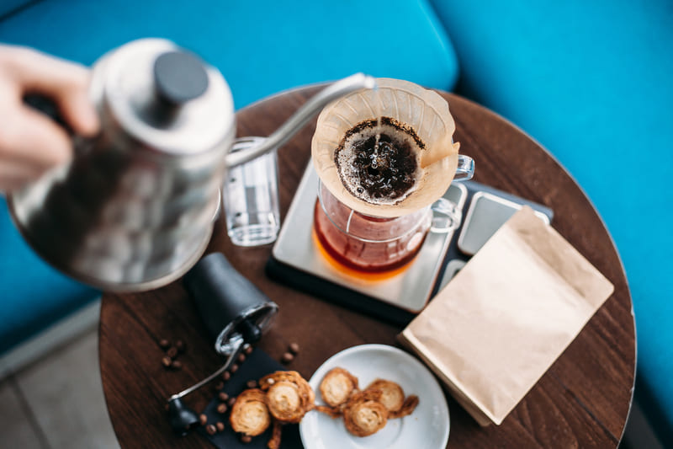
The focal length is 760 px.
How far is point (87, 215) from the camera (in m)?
0.402
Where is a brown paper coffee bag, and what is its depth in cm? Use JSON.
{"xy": [506, 317], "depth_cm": 64.6}
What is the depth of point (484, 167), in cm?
74.3
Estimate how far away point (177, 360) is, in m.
0.678
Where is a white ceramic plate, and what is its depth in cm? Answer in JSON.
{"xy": [394, 430], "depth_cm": 66.8}
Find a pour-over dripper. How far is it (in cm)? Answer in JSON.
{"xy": [407, 117], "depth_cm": 59.3}
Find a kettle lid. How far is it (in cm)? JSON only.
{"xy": [163, 98], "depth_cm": 37.1}
